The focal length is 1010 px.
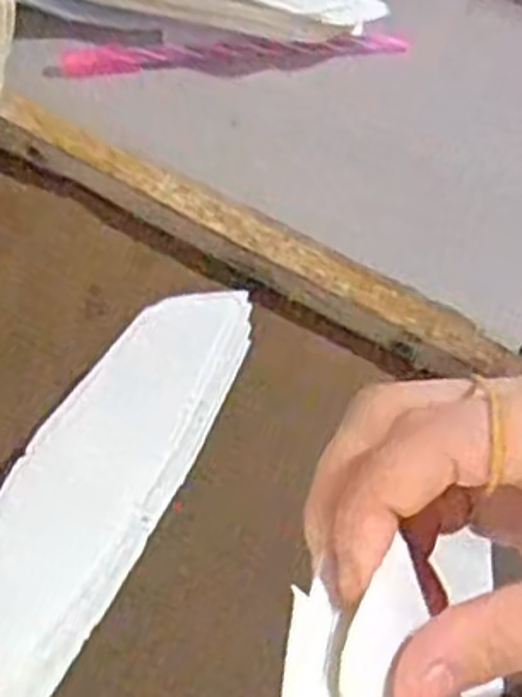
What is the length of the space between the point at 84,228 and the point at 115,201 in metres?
0.020

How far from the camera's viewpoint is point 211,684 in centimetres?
37.5

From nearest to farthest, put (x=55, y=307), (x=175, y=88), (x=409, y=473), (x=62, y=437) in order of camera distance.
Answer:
(x=409, y=473) → (x=62, y=437) → (x=55, y=307) → (x=175, y=88)

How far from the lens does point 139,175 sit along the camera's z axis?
0.477 m

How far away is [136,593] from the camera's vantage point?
39.6cm

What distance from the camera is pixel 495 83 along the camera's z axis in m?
0.528

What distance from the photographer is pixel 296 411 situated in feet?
1.420

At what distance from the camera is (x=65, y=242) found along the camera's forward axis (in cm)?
48.1

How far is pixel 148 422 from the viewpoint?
40.5 centimetres

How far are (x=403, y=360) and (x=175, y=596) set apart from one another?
0.462ft

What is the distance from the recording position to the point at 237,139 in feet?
1.709

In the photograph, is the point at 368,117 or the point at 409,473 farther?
the point at 368,117

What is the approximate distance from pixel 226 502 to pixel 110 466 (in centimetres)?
5.0

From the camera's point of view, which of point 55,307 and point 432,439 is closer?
point 432,439

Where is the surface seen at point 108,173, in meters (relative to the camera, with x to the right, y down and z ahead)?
(-0.071, -0.082, 0.482)

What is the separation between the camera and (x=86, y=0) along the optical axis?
20.59 inches

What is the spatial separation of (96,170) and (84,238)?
0.033 metres

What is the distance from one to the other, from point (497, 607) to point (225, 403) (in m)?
0.225

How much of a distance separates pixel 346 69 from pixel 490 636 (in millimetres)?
373

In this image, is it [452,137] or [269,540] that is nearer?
[269,540]

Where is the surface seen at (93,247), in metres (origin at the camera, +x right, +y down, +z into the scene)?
(-0.078, -0.047, 0.478)

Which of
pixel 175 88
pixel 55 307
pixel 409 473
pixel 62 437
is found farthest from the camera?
pixel 175 88

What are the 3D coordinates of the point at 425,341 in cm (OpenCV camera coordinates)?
(7.0, -0.3, 42.8)
